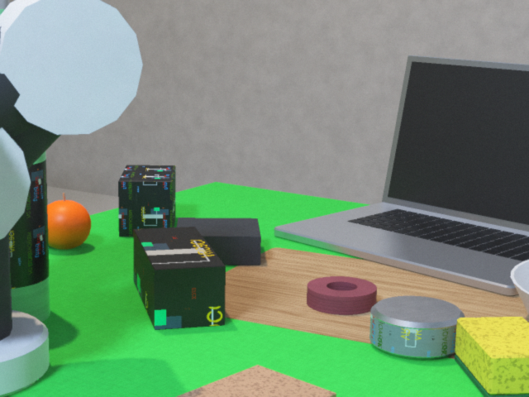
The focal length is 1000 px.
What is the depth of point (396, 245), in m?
1.22
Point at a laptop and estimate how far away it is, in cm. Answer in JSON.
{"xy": [446, 179], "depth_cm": 139.4}
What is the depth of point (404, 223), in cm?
133.1
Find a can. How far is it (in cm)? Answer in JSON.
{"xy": [415, 327], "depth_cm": 87.2}
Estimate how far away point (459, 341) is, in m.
0.87
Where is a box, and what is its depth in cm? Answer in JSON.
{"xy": [146, 198], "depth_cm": 127.7}
